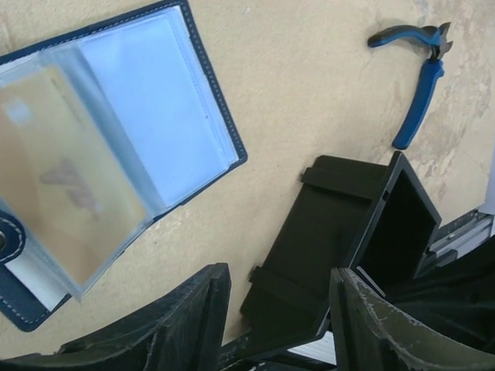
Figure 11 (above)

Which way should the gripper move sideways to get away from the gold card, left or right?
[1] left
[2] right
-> 2
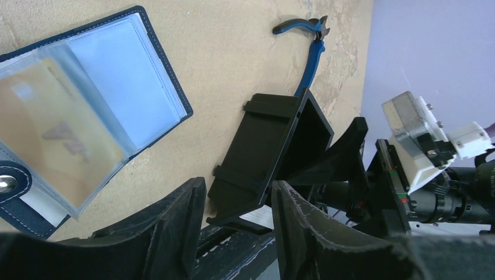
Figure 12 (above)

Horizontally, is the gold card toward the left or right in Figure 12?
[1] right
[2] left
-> 2
